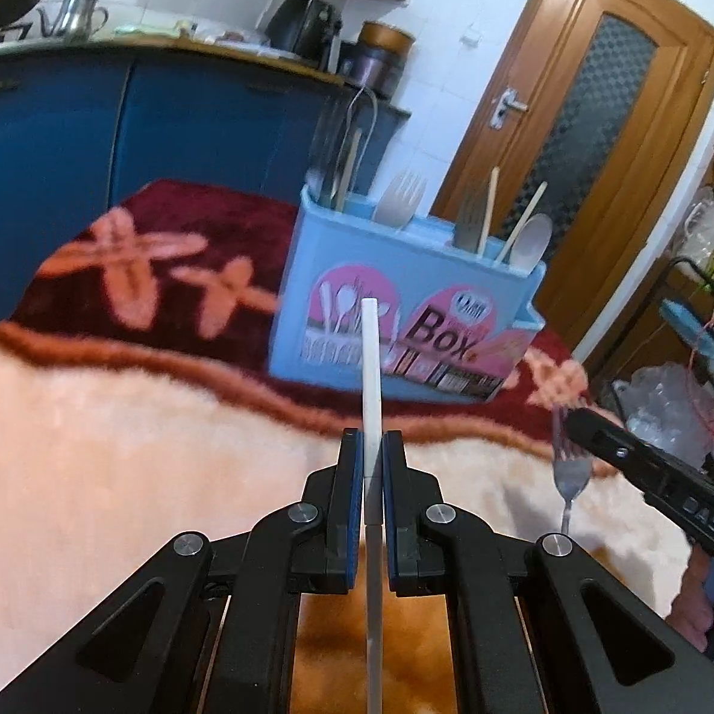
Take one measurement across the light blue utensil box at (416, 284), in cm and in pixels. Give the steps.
True size ≈ 13.1 cm
Edges: (394, 398), (430, 216)
Size in the image = √((430 − 394)² + (398 − 216)²) = 186 px
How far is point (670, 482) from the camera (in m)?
0.108
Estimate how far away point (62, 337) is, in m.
0.174
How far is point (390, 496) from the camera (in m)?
0.086
